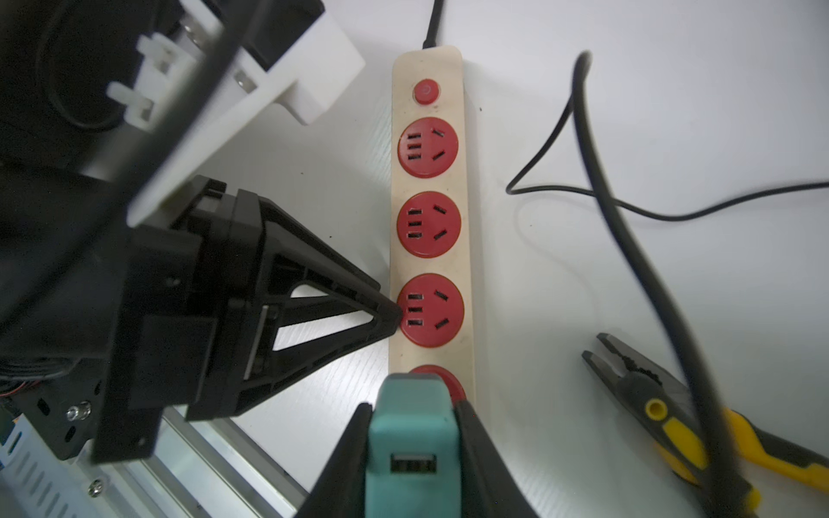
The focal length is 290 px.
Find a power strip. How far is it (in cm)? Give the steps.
Position in the image: (426, 264)
Endpoints: (391, 225), (469, 223)
Apparent size = sqrt((469 - 391)^2 + (225 - 223)^2) = 78 px
Real size ≈ 4.6 cm
Depth = focal length * real size / apparent size = 290 * 4.6 / 78 = 17.1 cm
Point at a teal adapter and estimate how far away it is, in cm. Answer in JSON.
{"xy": [410, 433], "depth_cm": 7.1}
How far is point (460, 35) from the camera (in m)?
0.23
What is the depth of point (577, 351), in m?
0.17
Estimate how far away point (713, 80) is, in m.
0.18
